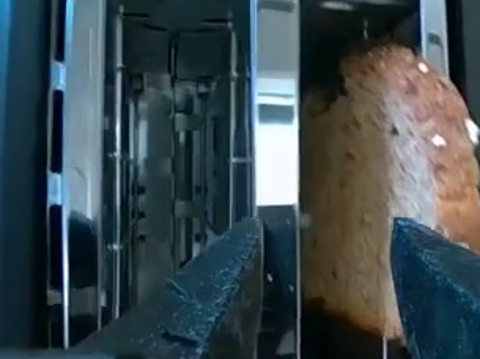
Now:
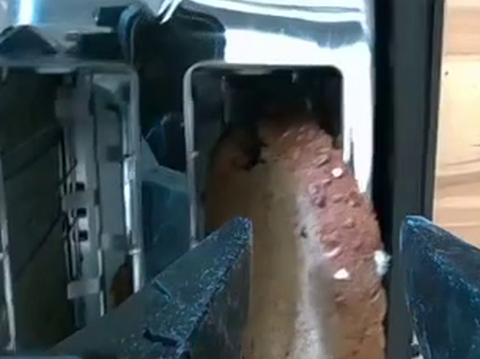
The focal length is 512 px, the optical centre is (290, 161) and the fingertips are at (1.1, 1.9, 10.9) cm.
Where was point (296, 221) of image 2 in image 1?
[385, 124]
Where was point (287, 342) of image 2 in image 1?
[377, 247]
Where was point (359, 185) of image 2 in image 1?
[443, 79]
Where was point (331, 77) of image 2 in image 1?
[405, 15]
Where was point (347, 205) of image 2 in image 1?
[435, 88]
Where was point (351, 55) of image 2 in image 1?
out of view
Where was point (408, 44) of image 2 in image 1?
out of view
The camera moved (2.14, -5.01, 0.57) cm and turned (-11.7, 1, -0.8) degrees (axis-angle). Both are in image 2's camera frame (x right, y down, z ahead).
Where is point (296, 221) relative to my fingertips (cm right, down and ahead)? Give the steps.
In image 1: (385, 124)
Lens distortion: small
Without the rotation = (385, 124) rotated by (11.7, -1, 0.8) degrees = (380, 17)
Disparity in y = 17 − 221 = -204 px
Pixels from centre = 17 − 161 = -144 px
Depth = (focal length × move down − pixels from centre × move ahead) / disparity = (512 × (-5.01) − (-144) × 0.57) / (-204) = (-2565.12 − (-82.08)) / (-204) = -2483.04 / (-204) = 12.2 cm
Right of the camera = (x − centre x) × depth / focal length = (296 − 290) × 12.2 / 512 = 0.1 cm
Down from the camera = (y − centre y) × depth / focal length = (221 − 161) × 12.2 / 512 = 1.4 cm
From the fingertips = (right, down, depth) − fingertips = (0.1, 1.4, 12.2) − (1.1, 1.9, 10.9) = (-1.0, -0.5, 1.3) cm
Between the fingers? maybe
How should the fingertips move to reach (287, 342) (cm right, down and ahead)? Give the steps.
In image 1: (377, 247)
Lens distortion: small
Without the rotation = (377, 247) rotated by (11.7, -1, 0.8) degrees = (366, 143)
Disparity in y = 143 − 342 = -199 px
Pixels from centre = 143 − 161 = -18 px
Depth = (focal length × move down − pixels from centre × move ahead) / disparity = (512 × (-5.01) − (-18) × 0.57) / (-199) = (-2565.12 − (-10.26)) / (-199) = -2554.86 / (-199) = 12.8 cm
Right of the camera = (x − centre x) × depth / focal length = (287 − 290) × 12.8 / 512 = -0.1 cm
Down from the camera = (y − centre y) × depth / focal length = (342 − 161) × 12.8 / 512 = 4.5 cm
From the fingertips = (right, down, depth) − fingertips = (-0.1, 4.5, 12.8) − (1.1, 1.9, 10.9) = (-1.2, 2.6, 1.9) cm
Between the fingers? no
